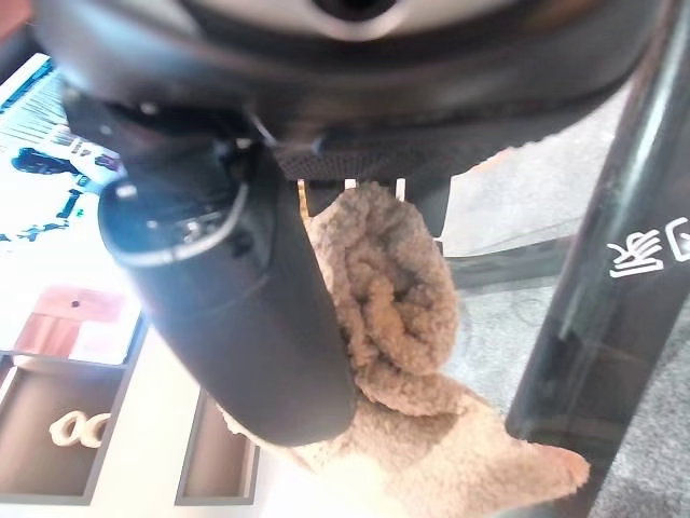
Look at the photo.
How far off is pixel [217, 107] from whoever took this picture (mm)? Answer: The camera is 49mm from pixel [217, 107].
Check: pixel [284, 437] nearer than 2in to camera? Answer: No.
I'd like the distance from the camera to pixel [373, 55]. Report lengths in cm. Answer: 4.4cm from the camera.
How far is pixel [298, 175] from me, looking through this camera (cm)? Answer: The camera is 7.7cm from pixel [298, 175].
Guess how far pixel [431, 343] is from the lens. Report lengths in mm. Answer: It's roughly 77mm from the lens.
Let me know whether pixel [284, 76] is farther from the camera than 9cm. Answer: No.
